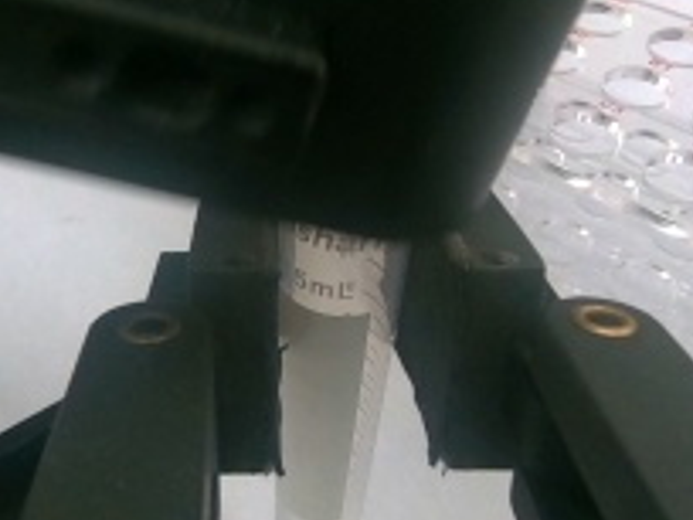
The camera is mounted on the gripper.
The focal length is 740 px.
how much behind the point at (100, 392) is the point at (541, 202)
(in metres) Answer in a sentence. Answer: I'd say 0.118 metres.
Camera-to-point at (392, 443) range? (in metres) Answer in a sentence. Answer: The point at (392, 443) sits about 0.204 metres away.
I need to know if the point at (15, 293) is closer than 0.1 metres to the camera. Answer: no
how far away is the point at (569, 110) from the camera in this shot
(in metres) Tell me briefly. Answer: Estimated at 0.187 metres.
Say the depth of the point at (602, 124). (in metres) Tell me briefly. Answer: About 0.183 metres.
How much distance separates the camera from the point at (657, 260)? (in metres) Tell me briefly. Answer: About 0.174 metres.
